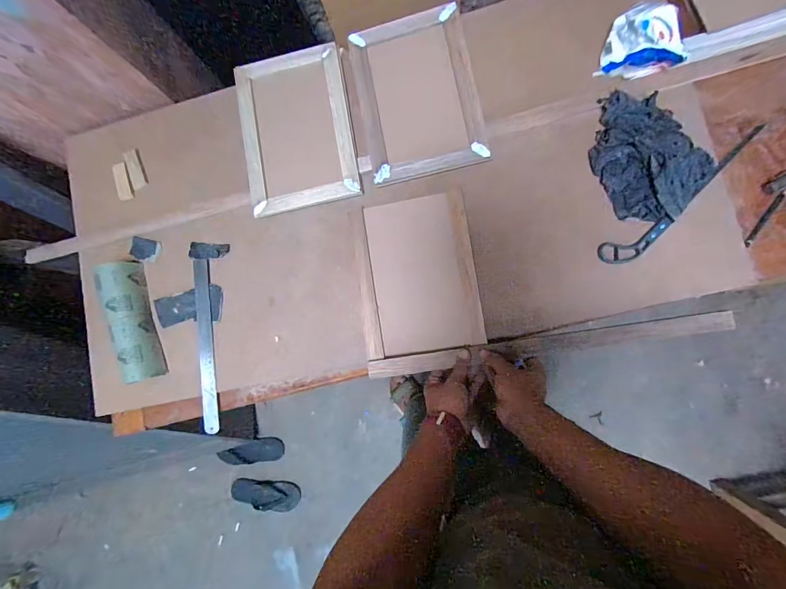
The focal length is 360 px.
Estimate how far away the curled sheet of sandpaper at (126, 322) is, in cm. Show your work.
Edge pixels: (116, 261), (144, 380)
Real span ≈ 23.1 cm
Span in pixels = √((144 − 116)² + (380 − 261)²) = 122 px
Distance from the camera = focal length × real span ÷ span in pixels = 360 × 23.1 ÷ 122 = 68.2 cm
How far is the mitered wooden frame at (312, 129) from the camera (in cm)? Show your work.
Edge pixels: (282, 55), (309, 206)
Real span ≈ 29.2 cm
Span in pixels = √((309 − 282)² + (206 − 55)²) = 153 px
Distance from the camera = focal length × real span ÷ span in pixels = 360 × 29.2 ÷ 153 = 68.7 cm
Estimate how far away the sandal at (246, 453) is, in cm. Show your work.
Edge pixels: (217, 456), (284, 446)
Real span ≈ 26.6 cm
Span in pixels = √((284 − 217)² + (456 − 446)²) = 68 px
Distance from the camera = focal length × real span ÷ span in pixels = 360 × 26.6 ÷ 68 = 140.8 cm
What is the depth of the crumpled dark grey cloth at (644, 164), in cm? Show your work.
Edge pixels: (655, 91), (655, 222)
Real span ≈ 20.6 cm
Span in pixels = 222 − 91 = 131 px
Distance from the camera = focal length × real span ÷ span in pixels = 360 × 20.6 ÷ 131 = 56.6 cm
